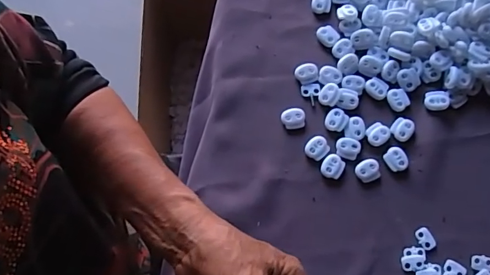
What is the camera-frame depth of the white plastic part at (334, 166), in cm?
39.1
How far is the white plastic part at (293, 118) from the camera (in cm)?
40.5
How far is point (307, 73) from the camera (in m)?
0.412
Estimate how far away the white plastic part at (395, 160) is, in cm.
39.3
